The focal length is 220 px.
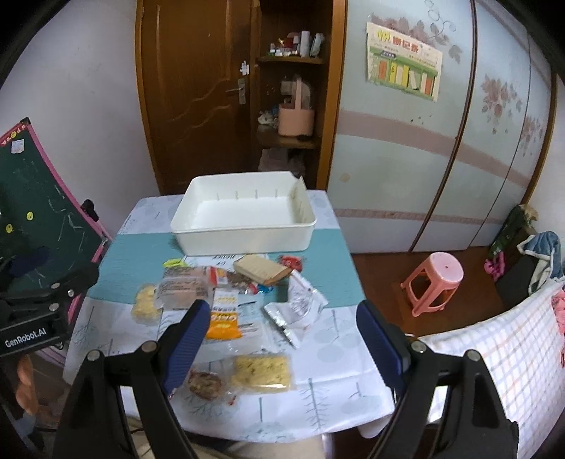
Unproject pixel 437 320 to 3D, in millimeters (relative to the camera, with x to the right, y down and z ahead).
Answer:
(962, 480, 1027)

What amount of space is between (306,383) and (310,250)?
11.64 inches

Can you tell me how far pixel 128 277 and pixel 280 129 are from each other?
37.35 inches

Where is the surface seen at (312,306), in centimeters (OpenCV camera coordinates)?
(4.7, 10.1, 33.4)

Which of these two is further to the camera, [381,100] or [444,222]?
[444,222]

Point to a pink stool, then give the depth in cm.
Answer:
[435, 282], 91.3 cm

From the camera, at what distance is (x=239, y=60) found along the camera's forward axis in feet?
3.340

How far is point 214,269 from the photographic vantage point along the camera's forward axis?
377 mm

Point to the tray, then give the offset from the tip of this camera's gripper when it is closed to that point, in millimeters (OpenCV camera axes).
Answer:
(244, 240), offset (-83, -42, 321)

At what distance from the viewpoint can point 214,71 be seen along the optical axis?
1.053 m

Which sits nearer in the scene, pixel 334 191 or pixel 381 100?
pixel 381 100

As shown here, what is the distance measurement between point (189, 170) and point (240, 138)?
511 mm

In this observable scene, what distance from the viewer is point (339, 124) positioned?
81.6 centimetres

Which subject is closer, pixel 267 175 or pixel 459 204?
pixel 267 175

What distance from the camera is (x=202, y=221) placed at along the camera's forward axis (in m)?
0.566

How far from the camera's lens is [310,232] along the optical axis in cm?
45.4

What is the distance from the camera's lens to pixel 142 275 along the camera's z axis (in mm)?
425

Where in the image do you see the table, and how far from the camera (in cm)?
(339, 254), 49.4 cm

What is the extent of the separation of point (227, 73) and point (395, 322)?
1.876 metres

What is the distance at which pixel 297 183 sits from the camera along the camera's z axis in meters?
0.602
